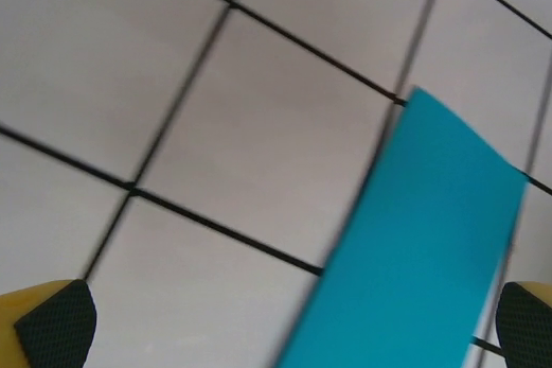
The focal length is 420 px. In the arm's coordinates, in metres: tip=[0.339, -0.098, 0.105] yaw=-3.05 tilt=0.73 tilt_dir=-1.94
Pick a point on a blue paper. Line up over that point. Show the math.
Blue paper: at (384, 330)
Spot straight below the gripper: (211, 262)
Offset right in the picture ≈ 0.086 m
Offset up in the picture ≈ -0.035 m
Picture right, in the arm's axes = (cos(yaw), sin(yaw)) = (cos(-3.05), sin(-3.05)) = (-0.996, -0.091)
Picture up, in the arm's axes = (-sin(yaw), cos(yaw)) = (0.091, -0.996)
Move = offset right * picture right + offset up * picture up = 0.086 * (-0.996, -0.091) + (-0.035) * (0.091, -0.996) = (-0.089, 0.027) m
New position = tip + move = (0.339, -0.098) + (-0.089, 0.027) = (0.250, -0.071) m
Length of the move = sqrt((-0.089)^2 + 0.027^2) = 0.093 m
Already lined up (within 0.02 m)? 0.093 >= 0.02, so no
